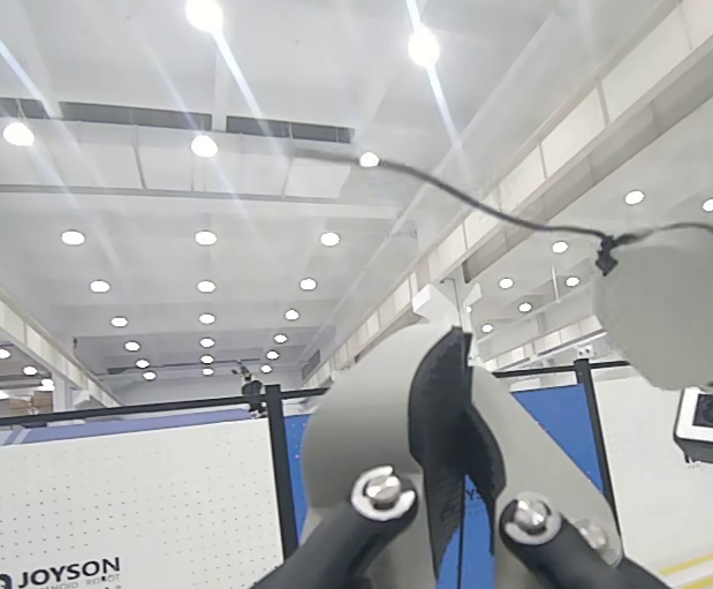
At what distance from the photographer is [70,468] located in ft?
6.195

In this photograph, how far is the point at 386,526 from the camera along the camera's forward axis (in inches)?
3.37

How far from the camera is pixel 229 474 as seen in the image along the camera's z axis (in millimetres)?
1955

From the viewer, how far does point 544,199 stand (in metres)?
5.628

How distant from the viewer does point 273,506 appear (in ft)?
6.403

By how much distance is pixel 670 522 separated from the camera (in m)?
2.375

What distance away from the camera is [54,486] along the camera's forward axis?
1866mm

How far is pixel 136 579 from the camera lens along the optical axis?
1815 millimetres

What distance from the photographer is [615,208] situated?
18.183 ft
